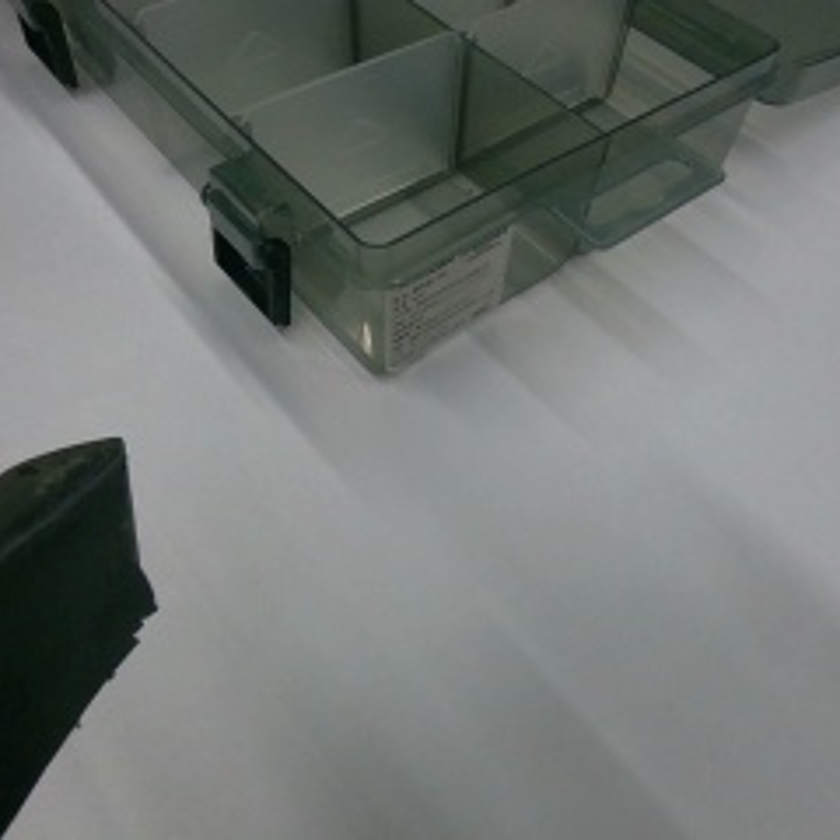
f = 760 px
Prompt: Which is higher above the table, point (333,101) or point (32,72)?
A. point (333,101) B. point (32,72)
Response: A. point (333,101)

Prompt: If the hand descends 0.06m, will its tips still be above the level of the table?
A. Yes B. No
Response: B. No

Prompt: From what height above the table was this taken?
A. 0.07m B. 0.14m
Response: B. 0.14m

